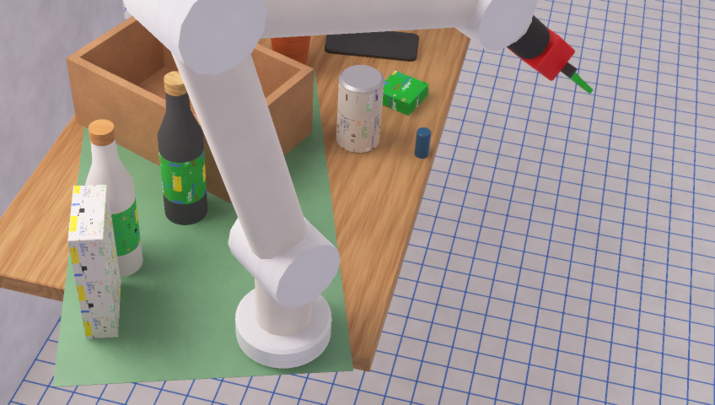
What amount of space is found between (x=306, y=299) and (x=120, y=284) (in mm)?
286

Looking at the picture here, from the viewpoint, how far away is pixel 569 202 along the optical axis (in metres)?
2.789

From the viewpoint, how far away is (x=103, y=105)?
5.239 feet

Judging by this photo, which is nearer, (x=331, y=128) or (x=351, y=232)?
(x=351, y=232)

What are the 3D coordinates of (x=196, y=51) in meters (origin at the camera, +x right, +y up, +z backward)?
(-0.139, 0.131, -0.943)

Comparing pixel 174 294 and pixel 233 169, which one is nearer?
pixel 233 169

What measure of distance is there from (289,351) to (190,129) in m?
0.322

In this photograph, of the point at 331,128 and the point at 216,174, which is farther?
the point at 331,128

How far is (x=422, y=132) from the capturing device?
1.618 m

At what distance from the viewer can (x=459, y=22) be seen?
1.212 m

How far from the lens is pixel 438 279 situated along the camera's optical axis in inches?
101.08

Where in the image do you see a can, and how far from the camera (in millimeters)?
(359, 108), 1583 millimeters

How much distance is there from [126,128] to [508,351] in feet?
3.777

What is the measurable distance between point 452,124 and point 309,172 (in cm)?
143.8

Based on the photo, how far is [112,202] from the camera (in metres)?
1.347

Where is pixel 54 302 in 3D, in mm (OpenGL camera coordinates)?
(-663, -219, -2381)

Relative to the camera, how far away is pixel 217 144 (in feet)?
3.555

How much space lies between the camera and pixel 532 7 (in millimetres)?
1257
